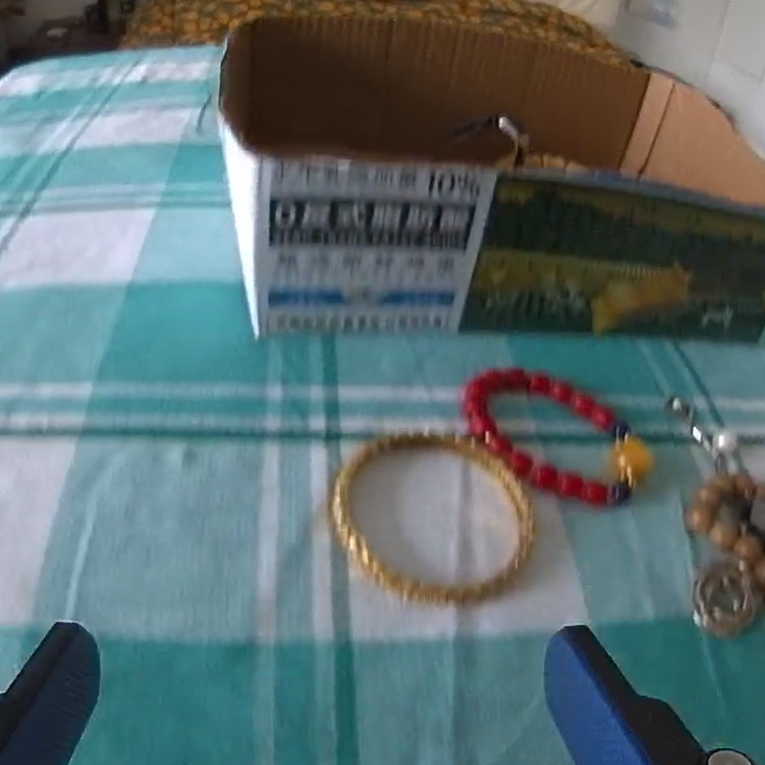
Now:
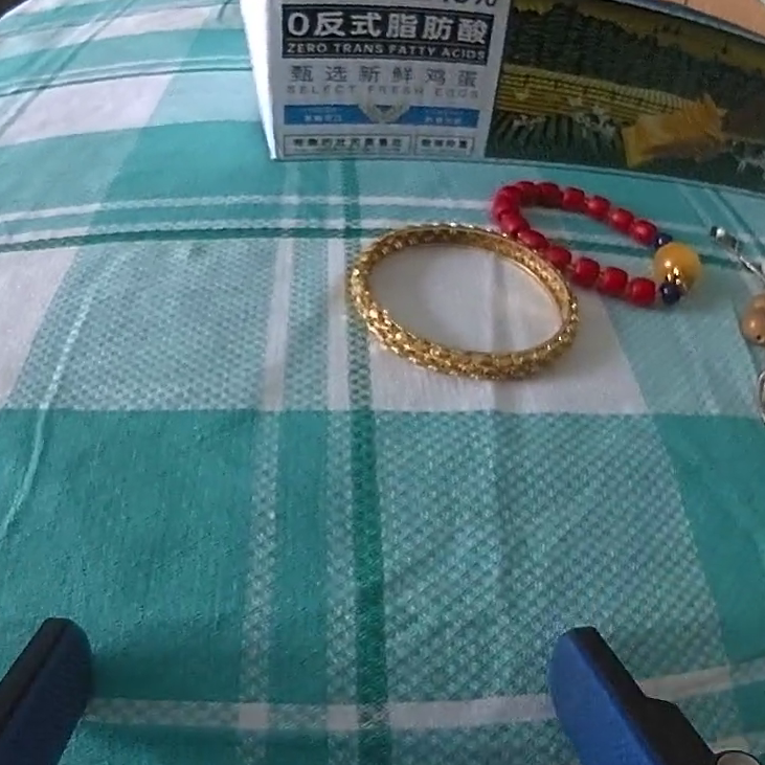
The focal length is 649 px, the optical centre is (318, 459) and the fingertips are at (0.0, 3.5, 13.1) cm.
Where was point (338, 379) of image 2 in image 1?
[322, 607]
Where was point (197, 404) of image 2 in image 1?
[201, 634]
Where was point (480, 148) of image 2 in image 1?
[454, 324]
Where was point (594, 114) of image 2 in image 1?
[566, 289]
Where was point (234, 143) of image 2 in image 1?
[219, 314]
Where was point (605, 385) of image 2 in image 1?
[554, 598]
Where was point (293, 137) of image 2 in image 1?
[276, 318]
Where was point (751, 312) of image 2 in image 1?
[696, 503]
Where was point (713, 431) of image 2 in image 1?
[645, 635]
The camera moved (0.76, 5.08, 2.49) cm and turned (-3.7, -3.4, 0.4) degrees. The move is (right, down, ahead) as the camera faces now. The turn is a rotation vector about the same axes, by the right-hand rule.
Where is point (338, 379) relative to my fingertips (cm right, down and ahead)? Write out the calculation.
Match in image 1: (322, 607)
Lens distortion: small
Corrected for the turn = (322, 607) rotated by (3.7, 3.4, -0.4) degrees = (361, 564)
Disparity in y = 564 − 379 = 185 px
Pixels from centre = 564 − 459 = 105 px
Depth = (focal length × move down − pixels from centre × move ahead) / disparity = (649 × 5.08 − 105 × 2.49) / 185 = (3296.92 − 261.45) / 185 = 3035.47 / 185 = 16.4 cm
Right of the camera = (x − centre x) × depth / focal length = (338 − 318) × 16.4 / 649 = 0.5 cm
Down from the camera = (y − centre y) × depth / focal length = (379 − 459) × 16.4 / 649 = -2.0 cm
From the fingertips = (right, down, depth) − fingertips = (0.5, -2.0, 16.4) − (0.0, 3.5, 13.1) = (0.5, -5.5, 3.3) cm
Would the fingertips close on that exact spot? no
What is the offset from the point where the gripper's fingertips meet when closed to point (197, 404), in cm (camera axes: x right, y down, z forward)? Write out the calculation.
Match in image 1: (201, 634)
Lens distortion: small
Corrected for the turn = (201, 634) rotated by (3.7, 3.4, -0.4) degrees = (243, 589)
Disparity in y = 589 − 404 = 185 px
Pixels from centre = 589 − 459 = 130 px
Depth = (focal length × move down − pixels from centre × move ahead) / disparity = (649 × 5.08 − 130 × 2.49) / 185 = (3296.92 − 323.7) / 185 = 2973.22 / 185 = 16.1 cm
Right of the camera = (x − centre x) × depth / focal length = (197 − 318) × 16.1 / 649 = -3.0 cm
Down from the camera = (y − centre y) × depth / focal length = (404 − 459) × 16.1 / 649 = -1.4 cm
From the fingertips = (right, down, depth) − fingertips = (-3.0, -1.4, 16.1) − (0.0, 3.5, 13.1) = (-3.0, -4.9, 3.0) cm
Would the fingertips close on that exact spot? no
